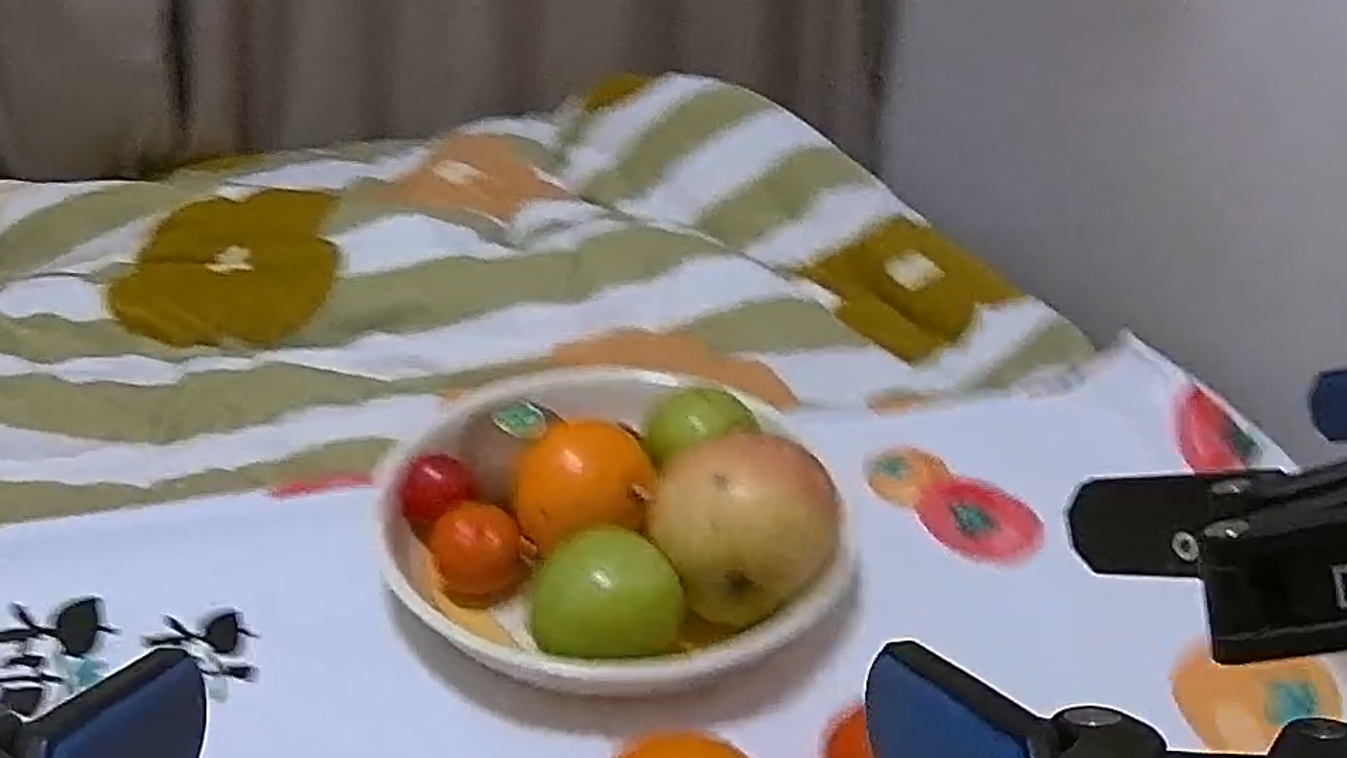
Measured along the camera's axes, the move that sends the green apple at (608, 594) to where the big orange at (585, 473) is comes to 0.01 meters to the left, 0.04 meters up and 0.04 meters forward.
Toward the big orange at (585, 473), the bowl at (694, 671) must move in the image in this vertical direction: up.
